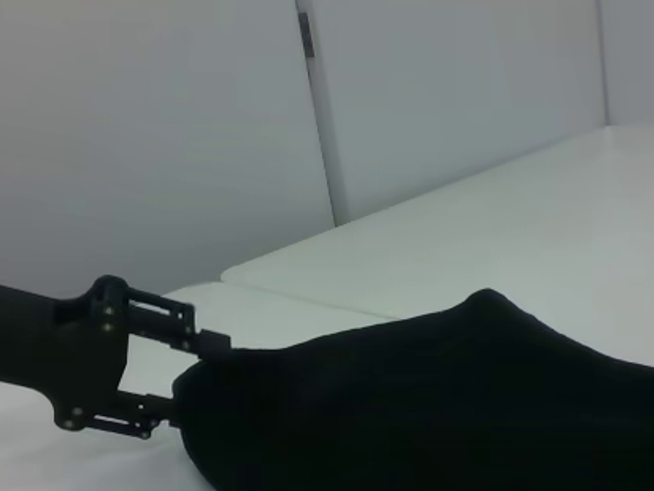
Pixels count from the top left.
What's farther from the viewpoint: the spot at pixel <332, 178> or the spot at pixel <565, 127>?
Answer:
The spot at pixel <565, 127>
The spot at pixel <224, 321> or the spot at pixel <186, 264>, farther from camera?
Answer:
The spot at pixel <186, 264>
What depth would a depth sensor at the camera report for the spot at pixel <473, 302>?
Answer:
About 664 mm
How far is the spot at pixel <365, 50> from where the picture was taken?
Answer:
About 1005 mm
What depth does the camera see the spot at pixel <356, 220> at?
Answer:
About 1036 mm
